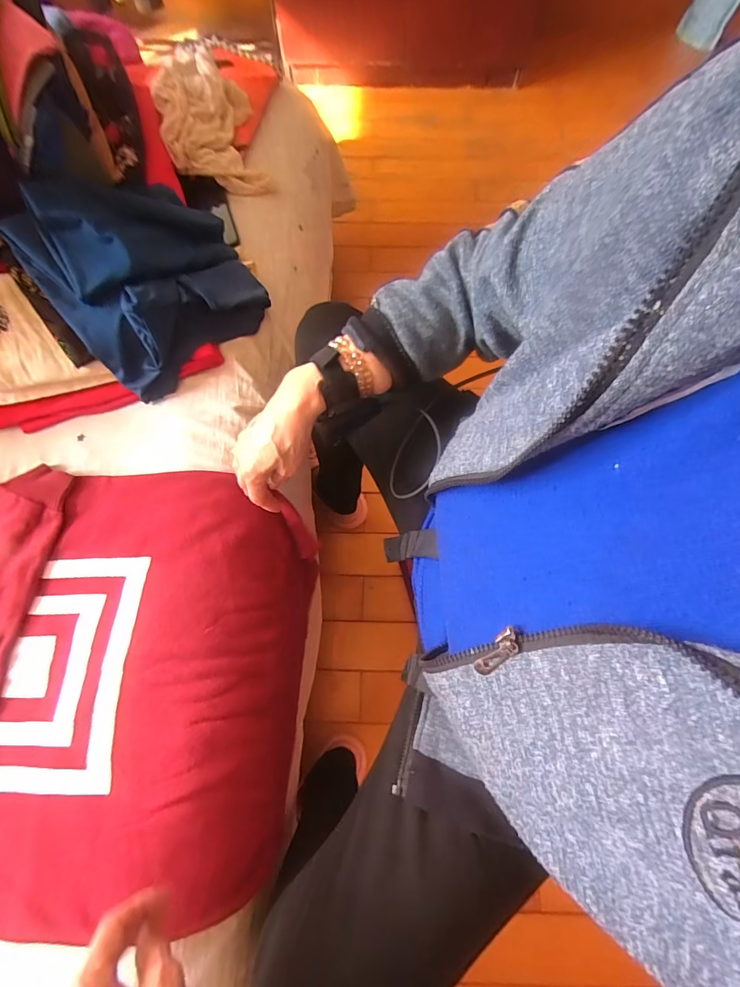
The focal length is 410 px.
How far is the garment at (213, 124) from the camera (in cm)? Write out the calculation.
Edge pixels: (196, 44), (241, 196)
Actual size ≈ 25.0 cm
Size in the image = sqrt((241 - 196)^2 + (196 - 44)^2) = 159 px
Depth = focal length * actual size / size in the image = 410 * 25.0 / 159 = 64.5 cm
